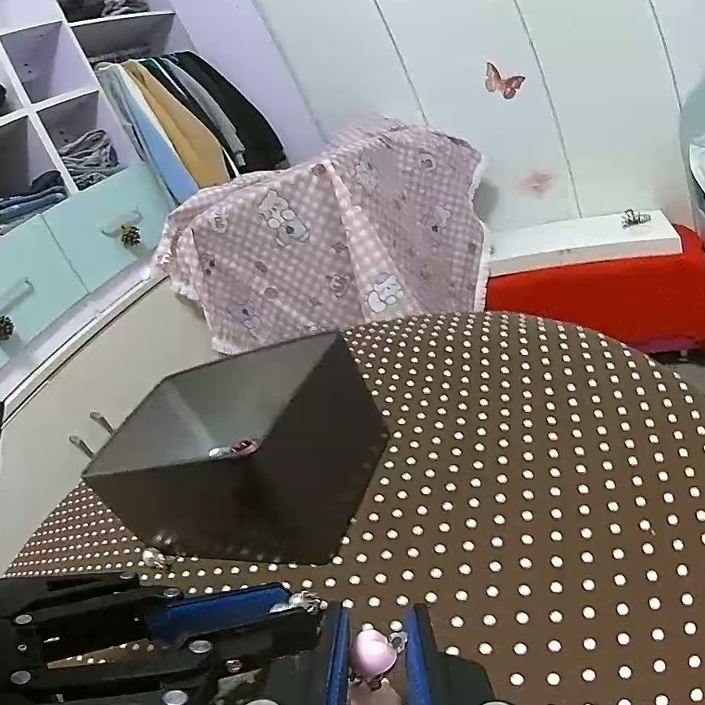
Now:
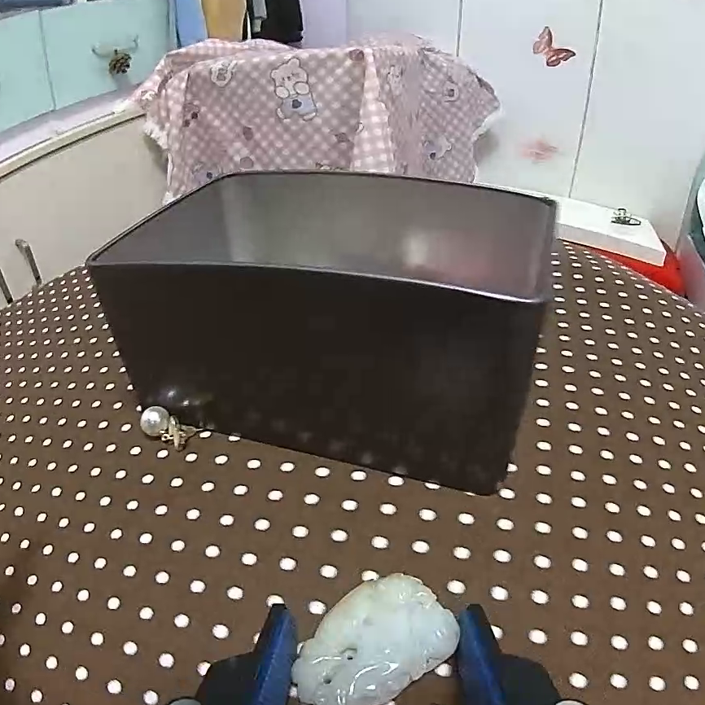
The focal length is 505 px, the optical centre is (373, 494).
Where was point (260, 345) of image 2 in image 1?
[172, 507]
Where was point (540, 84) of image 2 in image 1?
[509, 118]
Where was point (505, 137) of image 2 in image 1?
[501, 183]
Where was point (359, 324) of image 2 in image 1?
[197, 488]
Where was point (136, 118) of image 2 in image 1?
[163, 280]
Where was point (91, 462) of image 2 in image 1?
hidden
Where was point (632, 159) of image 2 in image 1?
[619, 156]
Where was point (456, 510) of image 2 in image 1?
[304, 580]
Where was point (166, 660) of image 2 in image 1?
hidden
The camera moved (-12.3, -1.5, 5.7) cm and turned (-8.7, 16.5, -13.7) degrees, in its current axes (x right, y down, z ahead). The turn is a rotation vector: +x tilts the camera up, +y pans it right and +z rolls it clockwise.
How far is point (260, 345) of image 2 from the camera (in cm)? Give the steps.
Match in image 1: (172, 507)
Lens distortion: too large to triangulate
Estimated depth ≈ 13.7 cm
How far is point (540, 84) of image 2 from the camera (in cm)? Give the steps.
Match in image 1: (509, 118)
Lens distortion: too large to triangulate
Estimated depth ≈ 102.9 cm
